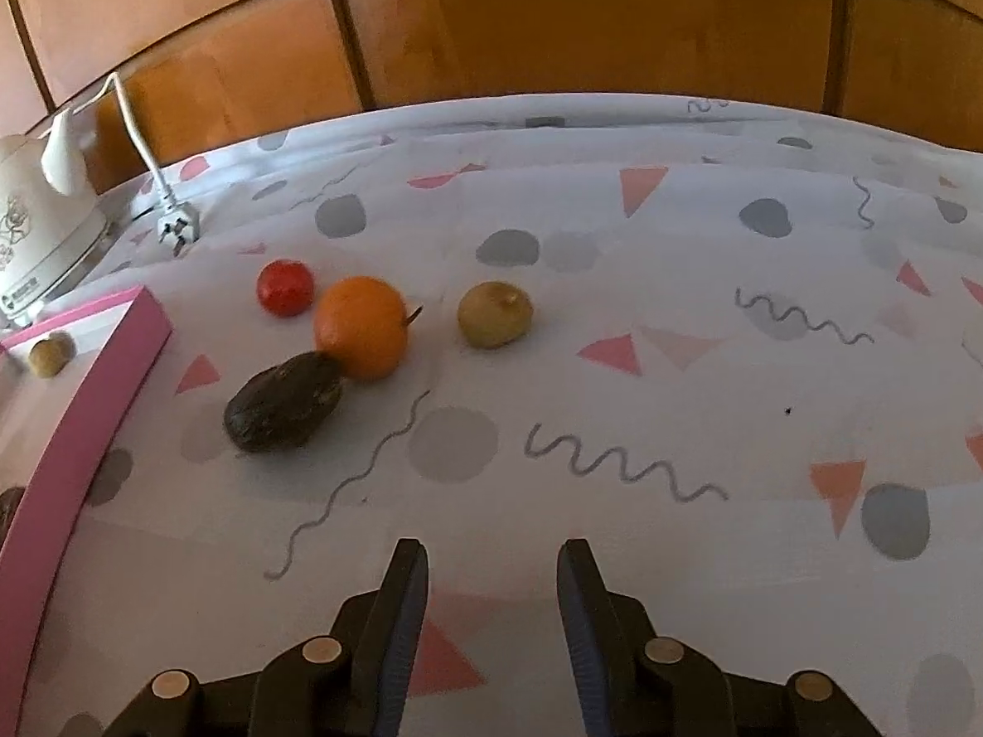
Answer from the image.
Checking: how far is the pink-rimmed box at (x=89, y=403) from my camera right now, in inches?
6.8 in
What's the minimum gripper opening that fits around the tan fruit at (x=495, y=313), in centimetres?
3.0 cm
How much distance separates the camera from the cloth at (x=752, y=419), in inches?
6.3 in
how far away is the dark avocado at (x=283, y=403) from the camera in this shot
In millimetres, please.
150 mm
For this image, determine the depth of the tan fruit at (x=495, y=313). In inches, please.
7.4 in
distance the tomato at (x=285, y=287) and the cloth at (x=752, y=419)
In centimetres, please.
20.3 cm
